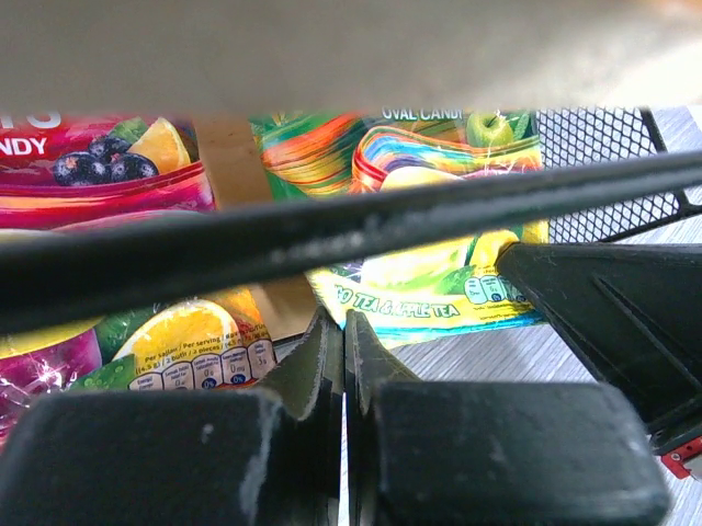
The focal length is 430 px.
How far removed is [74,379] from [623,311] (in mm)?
170

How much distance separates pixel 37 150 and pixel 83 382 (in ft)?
0.196

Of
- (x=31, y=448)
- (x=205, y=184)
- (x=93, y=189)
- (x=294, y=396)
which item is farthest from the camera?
(x=205, y=184)

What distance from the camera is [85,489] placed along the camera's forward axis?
30 millimetres

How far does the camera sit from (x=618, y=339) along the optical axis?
0.496ft

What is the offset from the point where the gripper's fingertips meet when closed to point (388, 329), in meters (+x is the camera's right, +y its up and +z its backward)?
(0.017, -0.005, -0.006)

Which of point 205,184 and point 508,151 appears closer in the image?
point 205,184

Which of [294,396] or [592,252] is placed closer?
[294,396]

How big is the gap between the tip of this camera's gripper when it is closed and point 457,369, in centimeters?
9.0

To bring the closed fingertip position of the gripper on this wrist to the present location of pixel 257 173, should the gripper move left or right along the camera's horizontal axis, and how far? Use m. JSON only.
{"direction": "left", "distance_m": 0.025}

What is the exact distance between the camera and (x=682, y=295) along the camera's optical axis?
5.35 inches

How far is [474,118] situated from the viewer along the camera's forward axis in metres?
0.171

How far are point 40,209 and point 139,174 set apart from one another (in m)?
0.026

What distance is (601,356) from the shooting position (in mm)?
156

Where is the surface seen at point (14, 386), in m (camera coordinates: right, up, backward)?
(-0.078, -0.028, -0.099)

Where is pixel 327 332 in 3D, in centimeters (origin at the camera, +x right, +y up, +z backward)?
(-0.7, -1.8, -11.7)

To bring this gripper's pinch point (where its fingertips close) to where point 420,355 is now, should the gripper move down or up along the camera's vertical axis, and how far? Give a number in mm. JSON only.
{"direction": "down", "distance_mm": 25}

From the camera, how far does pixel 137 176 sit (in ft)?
0.390

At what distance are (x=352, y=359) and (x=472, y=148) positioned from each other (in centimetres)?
10.9

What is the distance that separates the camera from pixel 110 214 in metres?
0.113

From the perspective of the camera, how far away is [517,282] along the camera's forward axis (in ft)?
0.584

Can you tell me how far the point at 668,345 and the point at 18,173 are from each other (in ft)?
0.639

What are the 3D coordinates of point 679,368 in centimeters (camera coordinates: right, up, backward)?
(10.5, -3.3, -13.6)

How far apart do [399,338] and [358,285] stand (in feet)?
0.091

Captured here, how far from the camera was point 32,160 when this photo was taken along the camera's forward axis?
10.6cm

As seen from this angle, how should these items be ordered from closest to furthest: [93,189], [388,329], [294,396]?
[294,396]
[93,189]
[388,329]
